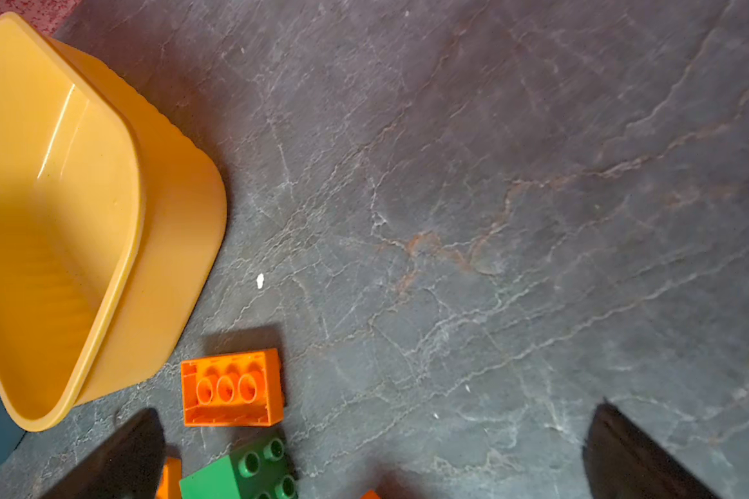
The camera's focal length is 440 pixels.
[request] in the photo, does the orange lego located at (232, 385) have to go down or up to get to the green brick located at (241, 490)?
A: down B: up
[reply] A
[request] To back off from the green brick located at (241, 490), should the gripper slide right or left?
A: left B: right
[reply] B
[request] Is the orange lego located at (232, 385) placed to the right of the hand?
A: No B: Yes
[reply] A
